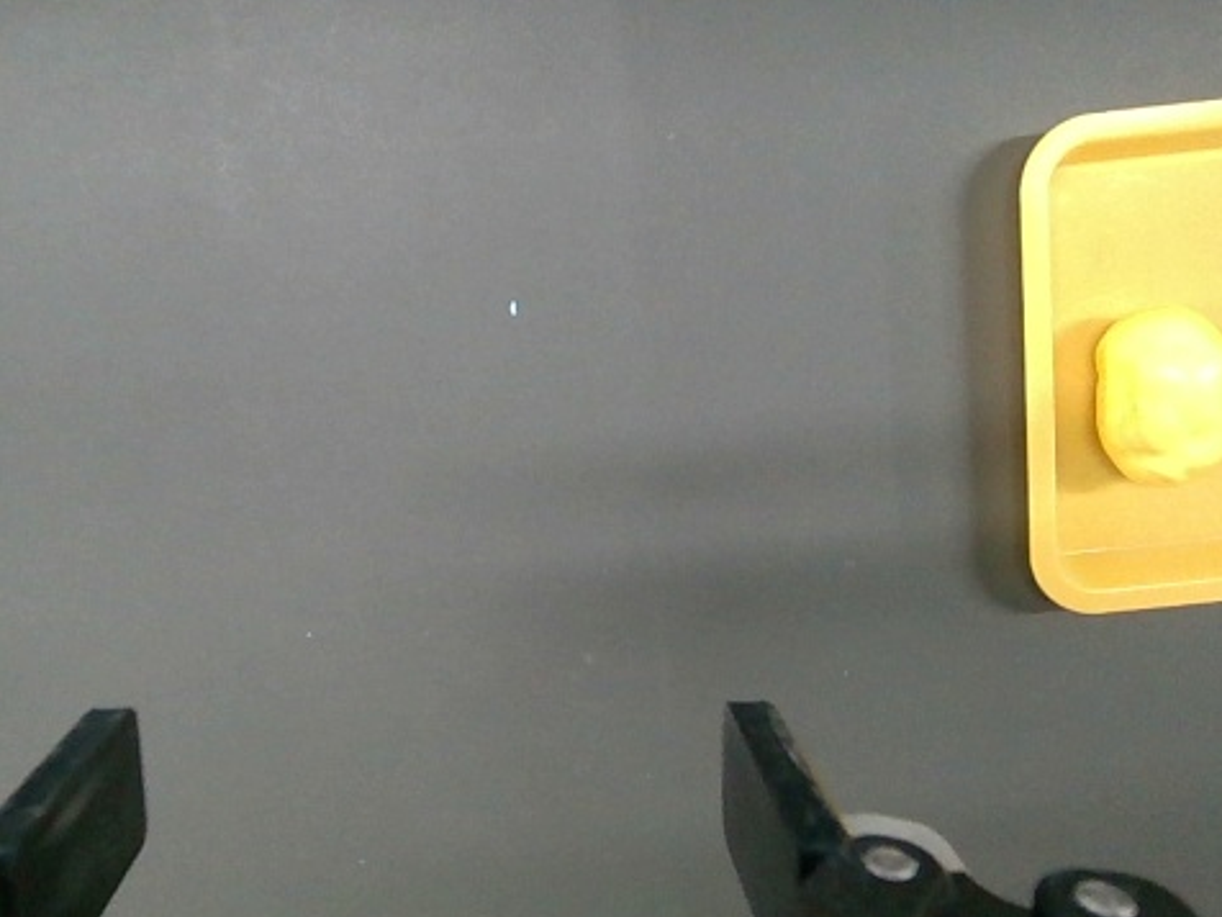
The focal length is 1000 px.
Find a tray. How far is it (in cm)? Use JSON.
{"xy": [1171, 204], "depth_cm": 52.6}
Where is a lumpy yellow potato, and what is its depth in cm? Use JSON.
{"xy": [1166, 368], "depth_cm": 50.2}
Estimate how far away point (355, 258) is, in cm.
53.7
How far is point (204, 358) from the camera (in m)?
0.55
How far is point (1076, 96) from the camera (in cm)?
52.1
